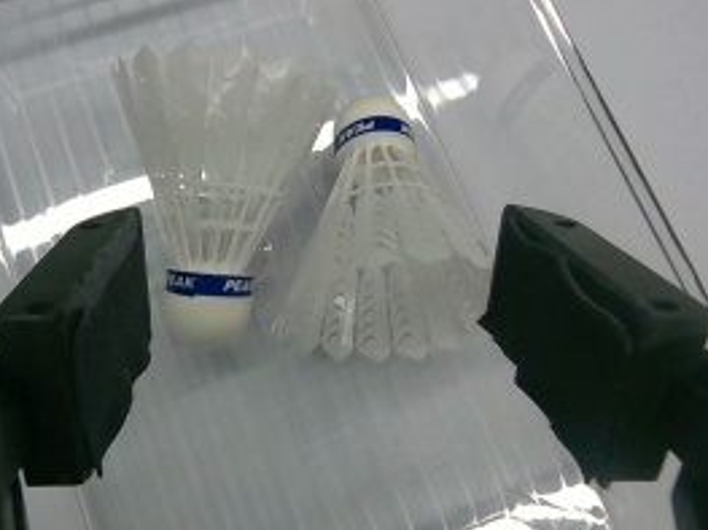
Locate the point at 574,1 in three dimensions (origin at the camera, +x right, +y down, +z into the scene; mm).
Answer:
(85, -103, 240)

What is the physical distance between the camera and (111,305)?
8.4 cm

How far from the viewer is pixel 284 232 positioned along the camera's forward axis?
0.20m

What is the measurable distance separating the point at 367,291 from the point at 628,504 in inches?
4.24

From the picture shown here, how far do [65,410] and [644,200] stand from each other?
212 mm

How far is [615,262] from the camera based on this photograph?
0.301 feet

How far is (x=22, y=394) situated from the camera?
7.0cm

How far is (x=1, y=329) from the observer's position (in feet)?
0.22

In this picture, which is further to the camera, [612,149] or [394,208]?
[612,149]

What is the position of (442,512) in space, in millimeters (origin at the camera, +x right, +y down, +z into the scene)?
(27, 76, 184)

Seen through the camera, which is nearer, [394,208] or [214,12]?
[394,208]

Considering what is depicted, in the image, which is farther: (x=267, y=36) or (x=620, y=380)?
(x=267, y=36)

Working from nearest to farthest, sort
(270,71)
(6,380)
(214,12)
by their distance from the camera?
1. (6,380)
2. (270,71)
3. (214,12)

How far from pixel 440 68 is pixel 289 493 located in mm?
158

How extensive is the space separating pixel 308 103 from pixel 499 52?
0.10 meters

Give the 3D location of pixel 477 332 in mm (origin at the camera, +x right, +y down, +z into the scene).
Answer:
(40, 22, 200)

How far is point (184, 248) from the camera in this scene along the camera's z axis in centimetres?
15.6

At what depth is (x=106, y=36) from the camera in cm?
20.1

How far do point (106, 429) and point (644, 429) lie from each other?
7.5 cm

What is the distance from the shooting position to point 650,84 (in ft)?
0.78

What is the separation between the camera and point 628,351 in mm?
81

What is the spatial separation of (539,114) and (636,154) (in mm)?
38

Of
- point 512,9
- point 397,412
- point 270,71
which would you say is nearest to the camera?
point 270,71
